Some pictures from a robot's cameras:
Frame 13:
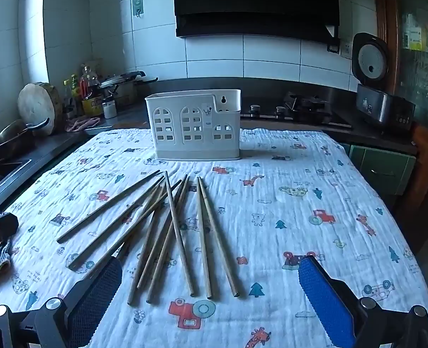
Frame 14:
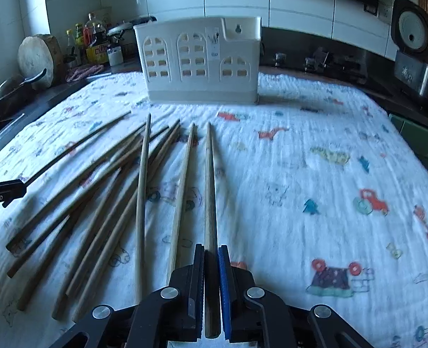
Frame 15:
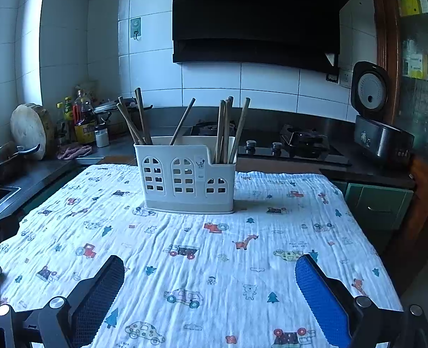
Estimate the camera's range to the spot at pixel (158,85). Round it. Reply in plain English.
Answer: Close to 118 centimeters.
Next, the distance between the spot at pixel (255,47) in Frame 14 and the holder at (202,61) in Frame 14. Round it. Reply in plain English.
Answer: My estimate is 8 centimeters.
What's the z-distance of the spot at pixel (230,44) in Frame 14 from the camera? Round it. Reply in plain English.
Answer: Maybe 27 centimeters.
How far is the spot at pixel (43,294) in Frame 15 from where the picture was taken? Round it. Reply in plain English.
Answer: The spot at pixel (43,294) in Frame 15 sits about 22 centimeters away.
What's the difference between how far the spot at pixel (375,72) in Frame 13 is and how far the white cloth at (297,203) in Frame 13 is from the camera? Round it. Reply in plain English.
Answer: 54 centimeters.
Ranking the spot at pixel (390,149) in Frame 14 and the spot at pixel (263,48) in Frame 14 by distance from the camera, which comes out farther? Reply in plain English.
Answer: I'd go with the spot at pixel (263,48) in Frame 14.
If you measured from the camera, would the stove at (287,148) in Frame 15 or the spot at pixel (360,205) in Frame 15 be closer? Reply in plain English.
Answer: Going with the spot at pixel (360,205) in Frame 15.
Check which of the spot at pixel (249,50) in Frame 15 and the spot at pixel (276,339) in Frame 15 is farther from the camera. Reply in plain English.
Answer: The spot at pixel (249,50) in Frame 15 is further.
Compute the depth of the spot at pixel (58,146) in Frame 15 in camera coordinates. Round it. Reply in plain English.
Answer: It's about 86 centimeters away.
